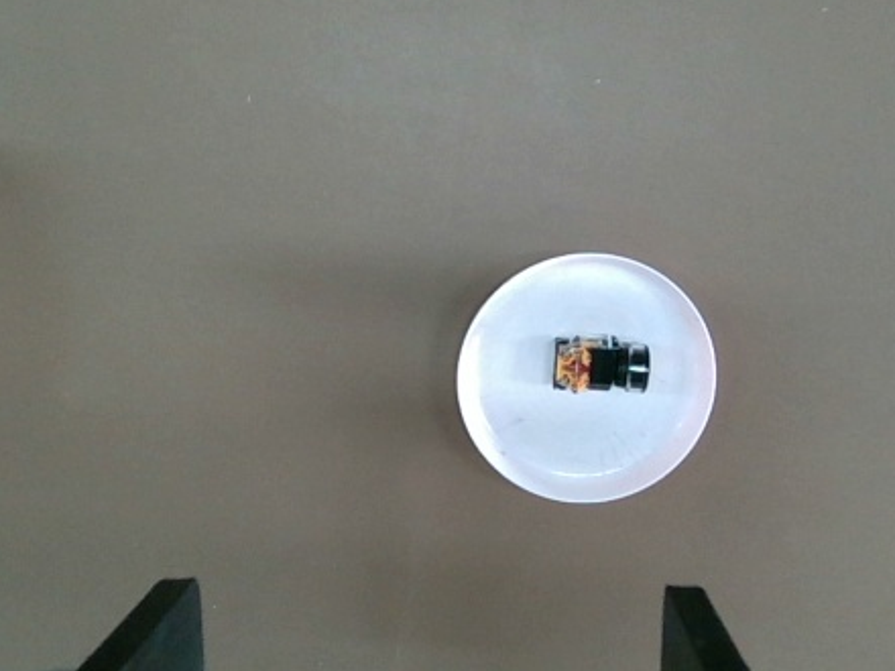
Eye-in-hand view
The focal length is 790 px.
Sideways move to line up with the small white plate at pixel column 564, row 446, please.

Right: 7 centimetres.

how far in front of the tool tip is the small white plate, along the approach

Around 42 centimetres.

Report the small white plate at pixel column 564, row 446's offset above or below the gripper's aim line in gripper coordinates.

Down: 9 centimetres.

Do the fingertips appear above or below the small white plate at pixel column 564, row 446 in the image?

Below.

